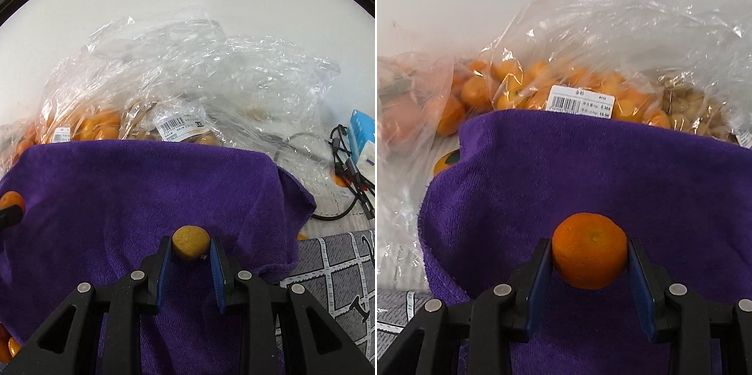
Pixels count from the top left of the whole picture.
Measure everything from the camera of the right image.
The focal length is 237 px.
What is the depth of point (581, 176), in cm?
17.6
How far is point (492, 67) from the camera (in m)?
0.186
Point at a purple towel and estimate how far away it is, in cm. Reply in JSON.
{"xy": [632, 168], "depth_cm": 18.3}
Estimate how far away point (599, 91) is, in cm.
19.5
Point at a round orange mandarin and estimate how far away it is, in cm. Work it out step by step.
Position in the image: (589, 249)
Edge pixels: (551, 251), (628, 251)
Apparent span = 628 - 551 = 77 px
True span ≈ 3.6 cm
Distance = focal length × true span / apparent span = 237 × 3.6 / 77 = 11.1 cm
